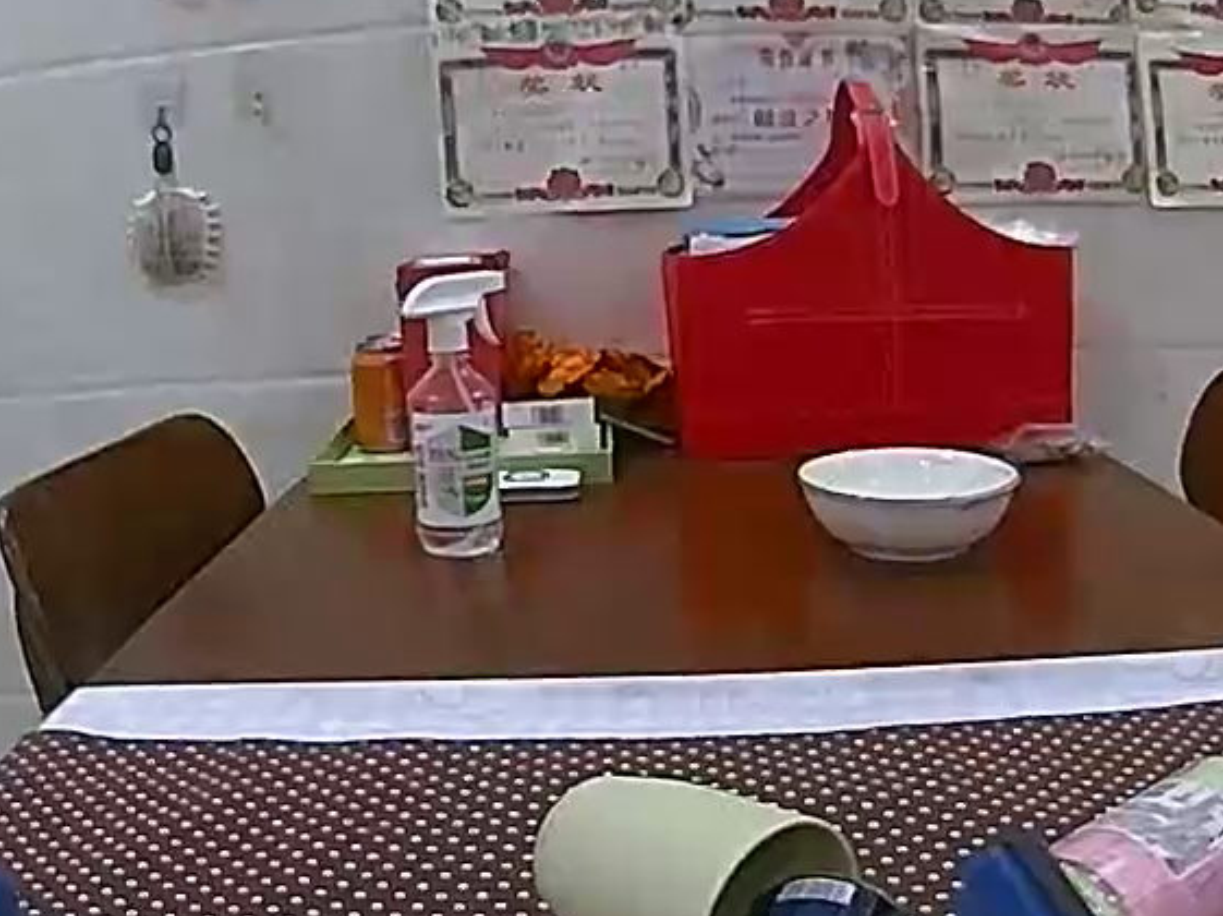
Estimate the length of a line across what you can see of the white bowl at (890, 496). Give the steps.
Physical span ≈ 14.7 cm
Edges: (809, 504), (1008, 504)
Apparent span = 1008 - 809 = 199 px
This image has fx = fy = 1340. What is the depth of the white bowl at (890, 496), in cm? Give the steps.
Depth = focal length * physical span / apparent span = 1340 * 14.7 / 199 = 99.0 cm
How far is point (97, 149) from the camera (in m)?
1.511
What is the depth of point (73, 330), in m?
1.567
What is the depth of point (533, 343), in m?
1.486
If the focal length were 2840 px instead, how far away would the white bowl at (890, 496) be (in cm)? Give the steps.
Depth = focal length * physical span / apparent span = 2840 * 14.7 / 199 = 209.8 cm
